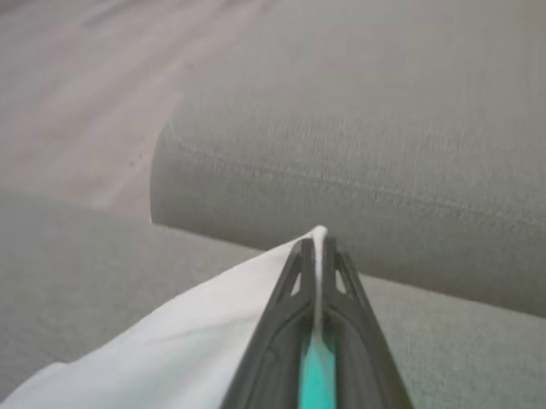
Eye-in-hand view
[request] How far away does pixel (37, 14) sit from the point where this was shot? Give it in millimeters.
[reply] 1551 millimeters
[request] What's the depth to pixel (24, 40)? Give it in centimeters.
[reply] 135.6 centimeters
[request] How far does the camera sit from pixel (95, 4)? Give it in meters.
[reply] 1.599 meters
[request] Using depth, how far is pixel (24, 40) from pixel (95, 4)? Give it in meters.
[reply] 0.380 meters
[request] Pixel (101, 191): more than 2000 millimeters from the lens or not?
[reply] no
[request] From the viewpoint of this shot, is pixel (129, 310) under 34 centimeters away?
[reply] yes
